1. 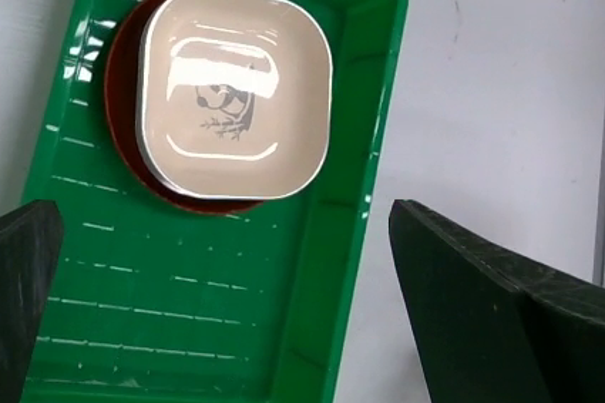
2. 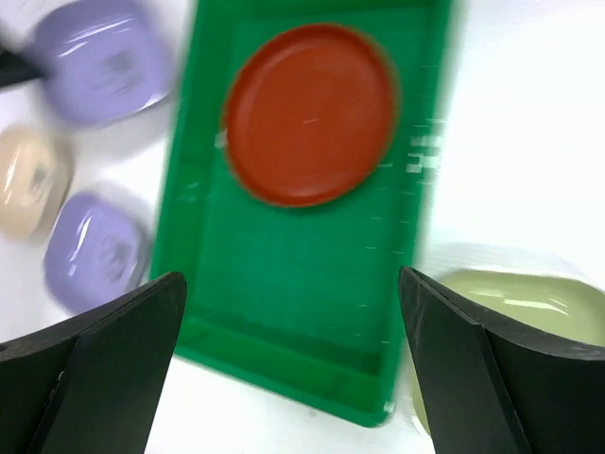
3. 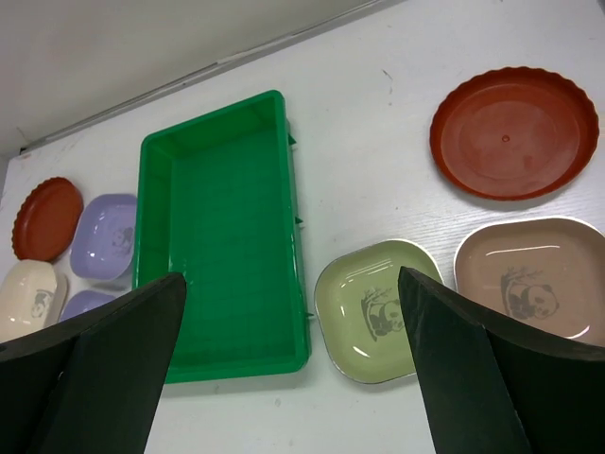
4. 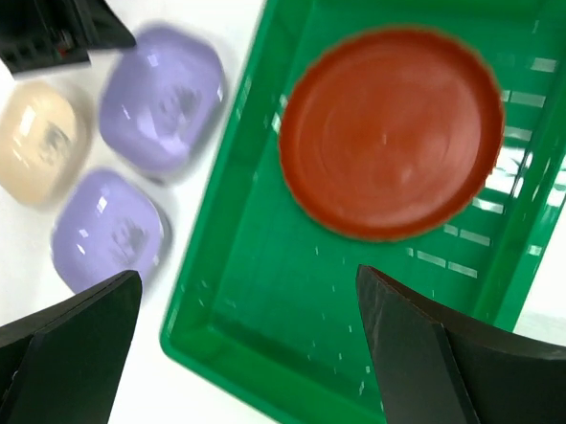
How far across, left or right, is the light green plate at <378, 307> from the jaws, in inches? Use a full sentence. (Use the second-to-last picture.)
The arm's lateral step to align the jaws with the light green plate at <378, 307> is 3.6 inches right.
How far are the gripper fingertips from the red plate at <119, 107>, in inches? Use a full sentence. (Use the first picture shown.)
The red plate at <119, 107> lies roughly 9.8 inches from the fingertips.
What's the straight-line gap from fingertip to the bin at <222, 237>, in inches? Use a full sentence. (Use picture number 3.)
Measured from the fingertips, the bin at <222, 237> is 16.2 inches away.
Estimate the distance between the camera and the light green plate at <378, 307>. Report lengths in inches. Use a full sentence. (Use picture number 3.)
The light green plate at <378, 307> sits 17.1 inches from the camera.
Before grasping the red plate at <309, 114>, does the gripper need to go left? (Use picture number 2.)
Nope
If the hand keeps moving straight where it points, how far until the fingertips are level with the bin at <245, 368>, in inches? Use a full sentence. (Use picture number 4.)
Moving straight along its axis, the tool tip reaches the level of the bin at <245, 368> after 1.5 inches.
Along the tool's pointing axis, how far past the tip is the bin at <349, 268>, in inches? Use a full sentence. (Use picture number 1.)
The gripper's remaining advance to be level with the bin at <349, 268> is 4.4 inches.
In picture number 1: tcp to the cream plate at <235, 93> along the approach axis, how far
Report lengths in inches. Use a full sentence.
Counting only the direction the gripper points, the cream plate at <235, 93> is ahead of the jaw tips by 8.3 inches.
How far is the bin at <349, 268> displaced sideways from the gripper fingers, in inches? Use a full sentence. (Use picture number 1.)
Lining my fingers up with the bin at <349, 268> takes a sideways move of 3.3 inches right.
